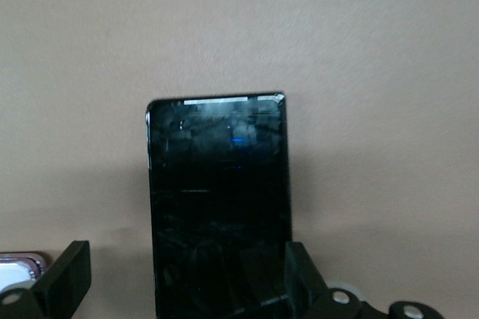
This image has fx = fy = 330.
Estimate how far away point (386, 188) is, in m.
0.17
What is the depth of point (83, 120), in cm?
18.4
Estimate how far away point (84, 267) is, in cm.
14.4
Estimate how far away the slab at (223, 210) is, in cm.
16.4
